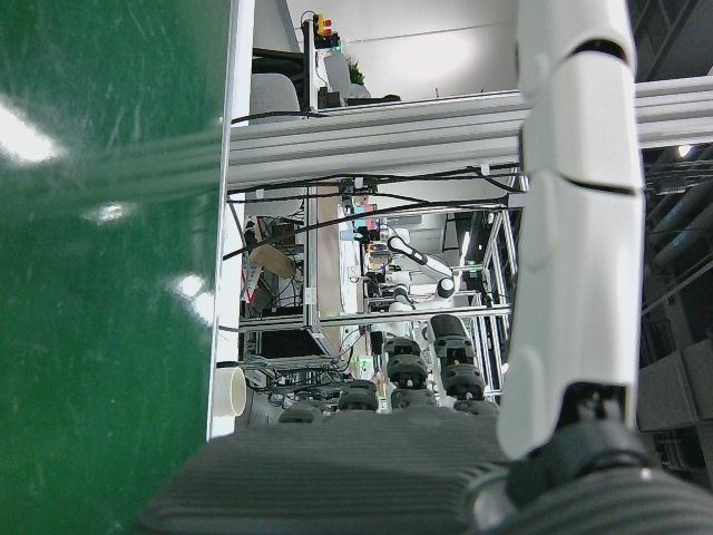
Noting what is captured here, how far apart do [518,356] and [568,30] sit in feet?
0.168

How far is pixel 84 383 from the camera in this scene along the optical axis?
191 mm

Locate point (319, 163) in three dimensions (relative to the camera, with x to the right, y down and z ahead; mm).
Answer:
(-39, -109, 520)

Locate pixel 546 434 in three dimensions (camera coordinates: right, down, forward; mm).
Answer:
(26, 22, 71)

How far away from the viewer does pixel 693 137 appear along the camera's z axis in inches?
19.54

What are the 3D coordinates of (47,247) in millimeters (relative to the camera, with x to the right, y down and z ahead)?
(-105, -8, 174)

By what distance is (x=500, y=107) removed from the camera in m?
0.508

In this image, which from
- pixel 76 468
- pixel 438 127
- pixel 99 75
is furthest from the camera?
pixel 438 127

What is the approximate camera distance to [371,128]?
522 mm

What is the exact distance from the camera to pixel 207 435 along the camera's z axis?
31.9cm

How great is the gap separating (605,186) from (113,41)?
0.749 ft

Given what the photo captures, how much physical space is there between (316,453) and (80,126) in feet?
0.562

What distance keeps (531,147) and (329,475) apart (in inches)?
2.41

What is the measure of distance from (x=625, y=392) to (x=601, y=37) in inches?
2.08

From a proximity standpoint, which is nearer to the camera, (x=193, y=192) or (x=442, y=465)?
(x=442, y=465)

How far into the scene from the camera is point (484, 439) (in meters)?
0.093

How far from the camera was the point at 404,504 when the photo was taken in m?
0.076

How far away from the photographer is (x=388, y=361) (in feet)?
0.725

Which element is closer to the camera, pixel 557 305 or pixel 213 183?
pixel 557 305

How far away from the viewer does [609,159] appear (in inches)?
2.87

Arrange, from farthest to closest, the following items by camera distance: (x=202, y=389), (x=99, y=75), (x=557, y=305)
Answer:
(x=202, y=389)
(x=99, y=75)
(x=557, y=305)

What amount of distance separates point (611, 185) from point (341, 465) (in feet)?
0.196

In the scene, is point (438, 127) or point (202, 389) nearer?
point (202, 389)
